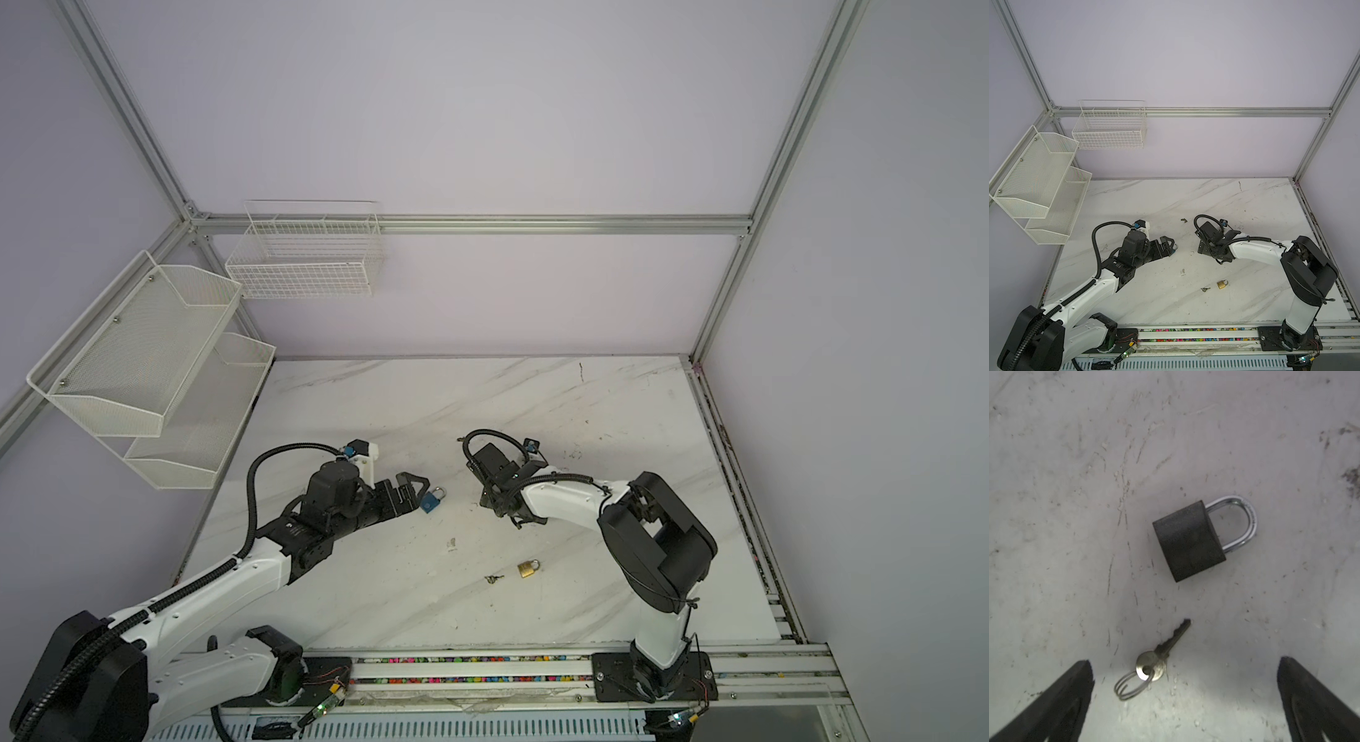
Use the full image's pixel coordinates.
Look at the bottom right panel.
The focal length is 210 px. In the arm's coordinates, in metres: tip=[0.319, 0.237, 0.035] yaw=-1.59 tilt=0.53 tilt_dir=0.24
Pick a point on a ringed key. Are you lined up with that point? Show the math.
Ringed key: at (1162, 653)
Where the gripper would land: (1186, 650)
Gap right in the picture: about -0.012 m
Gap up in the picture: about -0.002 m
Picture right, in the arm's axes = (cos(yaw), sin(yaw)) = (cos(-1.59), sin(-1.59)) = (-0.019, -1.000)
Picture up, in the arm's axes = (-sin(yaw), cos(yaw)) = (1.000, -0.019)
Move = gap right * picture right + gap up * picture up = -0.012 * (-0.019, -1.000) + (-0.002) * (1.000, -0.019) = (-0.002, 0.012) m
Goal = tip + move = (0.319, 0.237) + (-0.002, 0.012) = (0.317, 0.249) m
Length of the move = sqrt((-0.002)^2 + 0.012^2) = 0.012 m
Lined up (within 0.02 m)? 0.012 < 0.02, so yes
